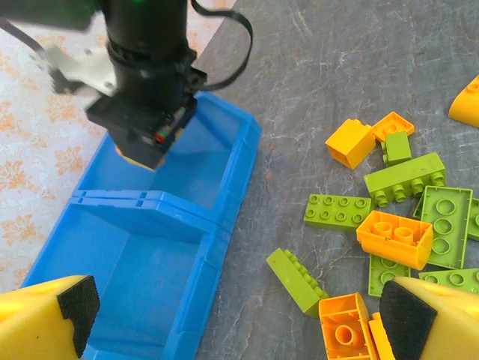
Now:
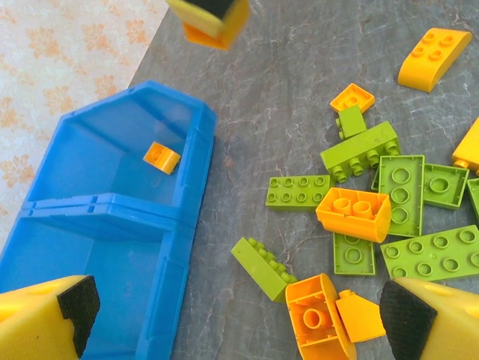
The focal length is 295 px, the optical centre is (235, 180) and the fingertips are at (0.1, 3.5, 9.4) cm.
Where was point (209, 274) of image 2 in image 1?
[240, 279]
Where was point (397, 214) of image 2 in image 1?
[439, 245]
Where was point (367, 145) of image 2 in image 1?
[412, 174]
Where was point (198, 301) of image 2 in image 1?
[227, 305]
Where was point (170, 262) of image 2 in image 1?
[206, 263]
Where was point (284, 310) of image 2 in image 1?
[312, 324]
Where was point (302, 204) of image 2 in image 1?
[341, 223]
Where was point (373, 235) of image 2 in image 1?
[413, 261]
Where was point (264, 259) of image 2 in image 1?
[299, 272]
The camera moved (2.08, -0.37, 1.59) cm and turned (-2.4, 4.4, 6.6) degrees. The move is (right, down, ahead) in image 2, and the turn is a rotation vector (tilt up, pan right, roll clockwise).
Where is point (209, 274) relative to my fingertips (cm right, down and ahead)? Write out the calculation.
In image 1: (240, 279)
Lens distortion: small
With the camera's turn undone = (240, 279) rotated by (2.4, -4.4, -6.6) degrees = (228, 266)
Shift in x = 228 − 209 = 19 px
Pixels from centre = 228 − 235 = -7 px
Depth = (focal length × move right − pixels from centre × move ahead) / shift = (295 × 2.08 − (-7) × 1.59) / 19 = (613.6 − (-11.13)) / 19 = 624.73 / 19 = 32.9 cm
Right of the camera = (x − centre x) × depth / focal length = (209 − 235) × 32.9 / 295 = -2.9 cm
Down from the camera = (y − centre y) × depth / focal length = (274 − 180) × 32.9 / 295 = 10.5 cm
From the fingertips = (right, down, depth) − fingertips = (-2.9, 10.5, 32.9) − (0.1, 3.5, 9.4) = (-3.0, 7.0, 23.5) cm
Would closing now pinch that exact spot? no
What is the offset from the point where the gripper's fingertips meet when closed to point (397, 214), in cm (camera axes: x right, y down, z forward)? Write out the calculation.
In image 1: (439, 245)
Lens distortion: small, but the parallax is too slight for a reliable depth
Depth by eye ≈ 23.5 cm
Right of the camera = (x − centre x) × depth / focal length = (397 − 235) × 23.5 / 295 = 12.9 cm
Down from the camera = (y − centre y) × depth / focal length = (214 − 180) × 23.5 / 295 = 2.7 cm
From the fingertips = (right, down, depth) − fingertips = (12.9, 2.7, 23.5) − (0.1, 3.5, 9.4) = (12.8, -0.8, 14.1) cm
Would closing now pinch that exact spot? no
